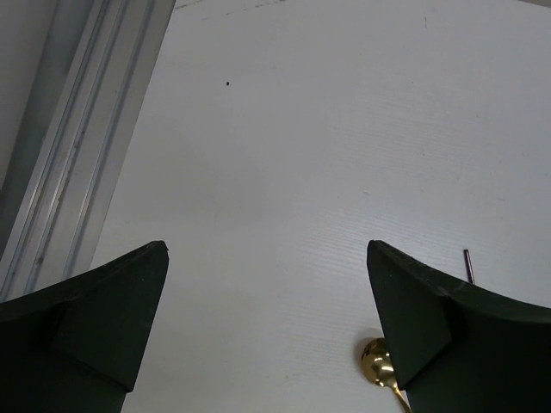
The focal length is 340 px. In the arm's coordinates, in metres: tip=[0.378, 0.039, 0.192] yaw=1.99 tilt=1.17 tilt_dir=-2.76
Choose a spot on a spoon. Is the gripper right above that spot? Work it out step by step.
Spoon: pixel (377, 369)
Going straight down, the gripper lands at: (255, 280)
Error right in the image ≈ 0.109 m
Error up in the image ≈ -0.078 m
Image right, in the arm's axes = (cos(yaw), sin(yaw)) = (cos(1.99), sin(1.99)) = (-0.407, 0.913)
Image up, in the arm's axes = (-sin(yaw), cos(yaw)) = (-0.913, -0.407)
Move = error right · image right + error up · image up = 0.109 · (-0.407, 0.913) + (-0.078) · (-0.913, -0.407) = (0.027, 0.131) m
Target = tip + move = (0.378, 0.039) + (0.027, 0.131) = (0.405, 0.170) m
Length of the move = √(0.027² + 0.131²) = 0.134 m
Lined up (within 0.02 m)? 0.134 ≥ 0.02, so no
